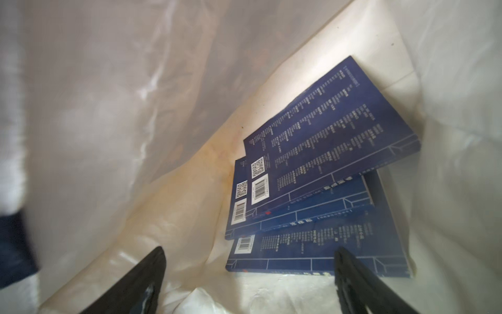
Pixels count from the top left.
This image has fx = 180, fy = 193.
shift to point the gripper at the blue book @ (338, 133)	right 0.091 m and up 0.025 m
fingertip plane to the navy book @ (338, 201)	0.066 m
hand lateral shift for the navy book @ (338, 201)	right 0.082 m
the blue book @ (338, 133) ahead of fingertips along the gripper's pointing direction	0.111 m
